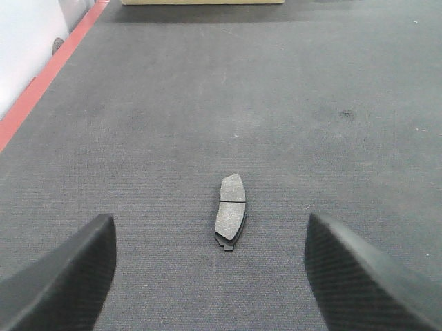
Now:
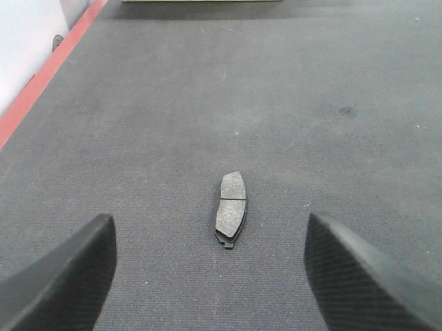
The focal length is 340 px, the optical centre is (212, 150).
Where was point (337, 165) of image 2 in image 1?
[336, 168]
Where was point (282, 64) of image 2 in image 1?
[281, 67]
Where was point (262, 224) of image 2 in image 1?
[262, 227]
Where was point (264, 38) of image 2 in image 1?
[263, 41]
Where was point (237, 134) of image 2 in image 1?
[236, 136]
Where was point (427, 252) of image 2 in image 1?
[427, 255]
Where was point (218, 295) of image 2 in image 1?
[218, 298]
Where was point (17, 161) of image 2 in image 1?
[17, 163]
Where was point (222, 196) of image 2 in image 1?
[222, 198]
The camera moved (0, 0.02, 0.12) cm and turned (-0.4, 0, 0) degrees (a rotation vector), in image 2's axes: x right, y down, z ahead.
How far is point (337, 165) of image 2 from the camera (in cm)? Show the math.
Same point in image 1: (336, 168)
Lens distortion: small
Corrected for the turn = (336, 168) rotated by (0.4, 0, 0) degrees = (336, 166)
Shift in x = 336 − 337 = -1 px, too small to triangulate
Estimated depth ≈ 47.6 cm
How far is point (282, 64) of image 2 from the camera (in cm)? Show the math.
Same point in image 1: (281, 67)
Lens distortion: small
Corrected for the turn = (281, 67) rotated by (0.4, 0, 0) degrees = (281, 64)
Shift in x = 281 − 282 = -1 px, too small to triangulate
Estimated depth ≈ 68.7 cm
